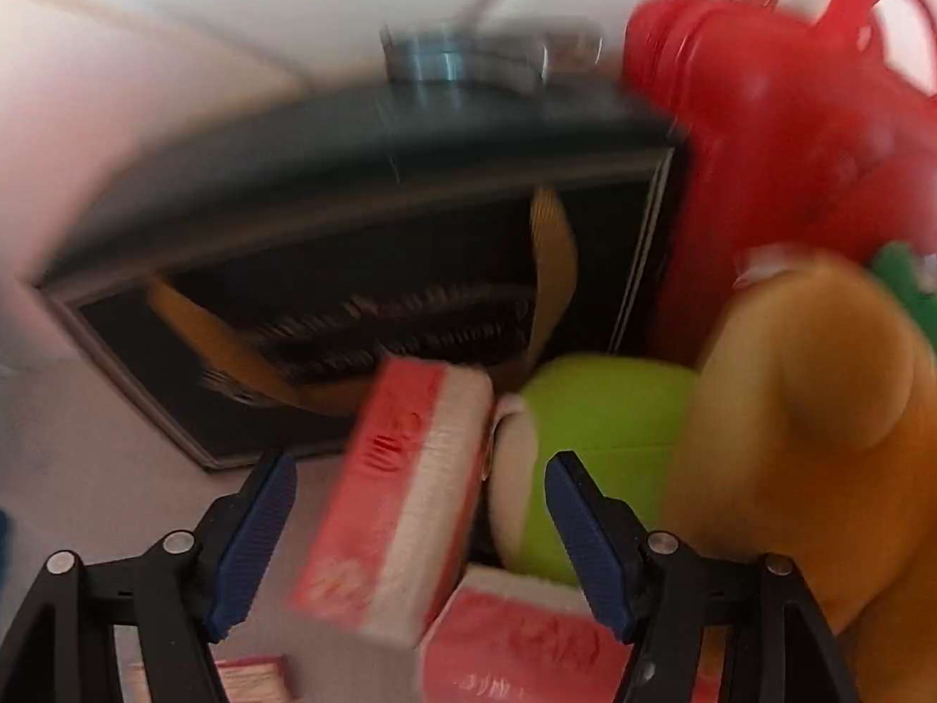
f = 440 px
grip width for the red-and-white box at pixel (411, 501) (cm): 5
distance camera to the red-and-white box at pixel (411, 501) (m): 0.15
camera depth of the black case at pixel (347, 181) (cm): 14
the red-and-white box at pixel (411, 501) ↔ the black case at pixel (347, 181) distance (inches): 5
